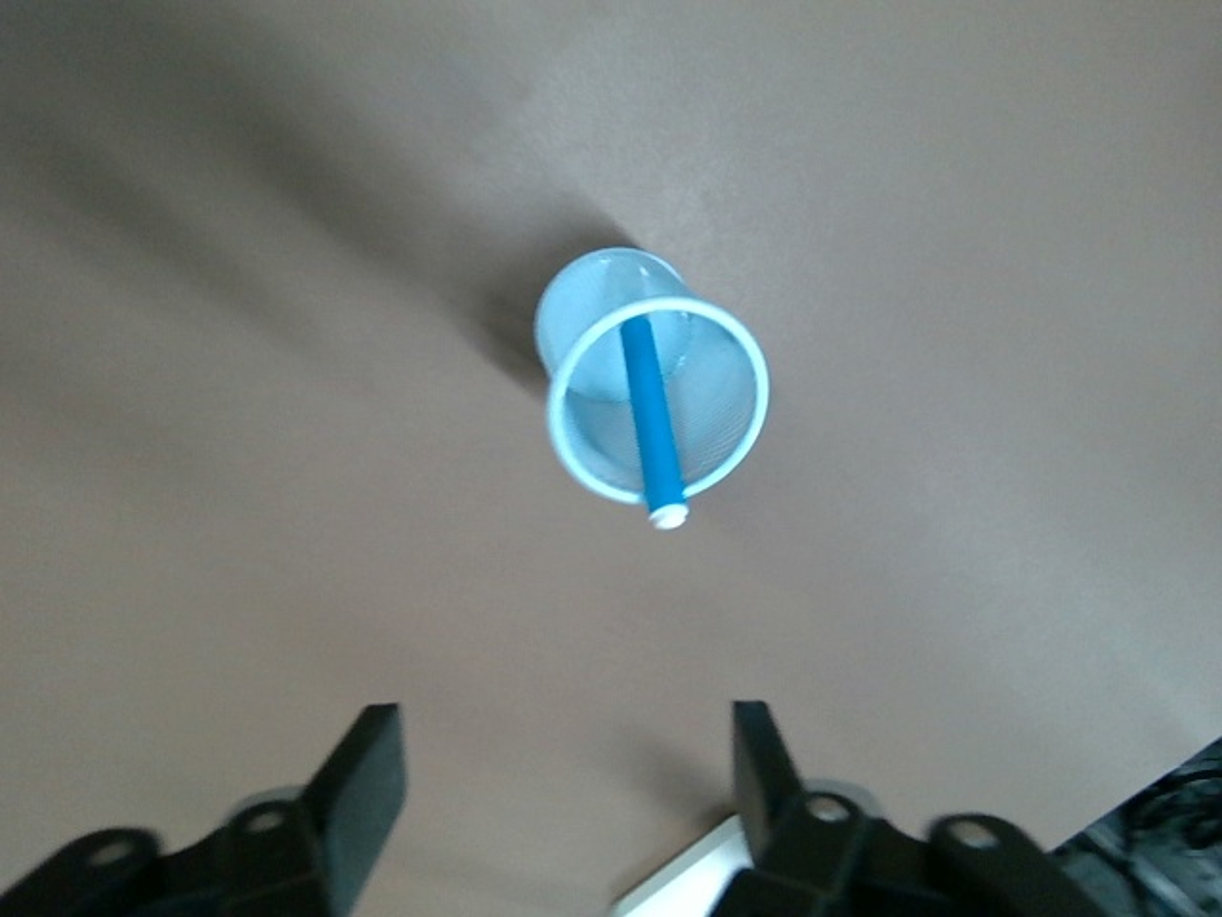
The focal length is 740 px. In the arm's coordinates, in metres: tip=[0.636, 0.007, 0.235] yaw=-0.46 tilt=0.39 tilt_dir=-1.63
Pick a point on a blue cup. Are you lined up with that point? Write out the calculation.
Blue cup: at (657, 404)
Spot straight below the gripper: (512, 371)
Error right in the image ≈ 0.057 m
Error up in the image ≈ 0.009 m (as if seen from straight overhead; perspective puts the point's pixel below the landing spot)
Image right, in the arm's axes = (cos(yaw), sin(yaw)) = (cos(-0.46), sin(-0.46)) = (0.896, -0.444)
Image up, in the arm's axes = (-sin(yaw), cos(yaw)) = (0.444, 0.896)
Move = error right × image right + error up × image up = 0.057 × (0.896, -0.444) + 0.009 × (0.444, 0.896) = (0.055, -0.017) m
New position = tip + move = (0.636, 0.007) + (0.055, -0.017) = (0.691, -0.010) m
Length of the move = √(0.055² + (-0.017)²) = 0.058 m
Lined up (within 0.02 m)? 0.058 ≥ 0.02, so no
